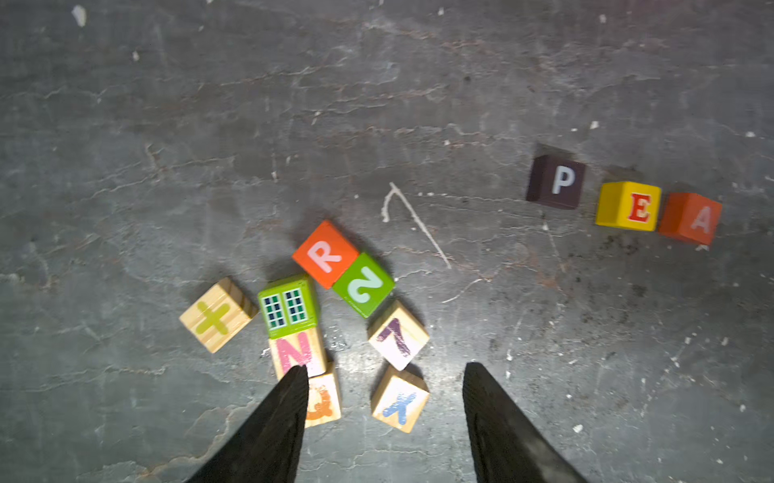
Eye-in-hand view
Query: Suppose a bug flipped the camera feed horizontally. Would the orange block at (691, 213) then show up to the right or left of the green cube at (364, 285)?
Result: left
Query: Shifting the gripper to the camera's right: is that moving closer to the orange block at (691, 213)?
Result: yes
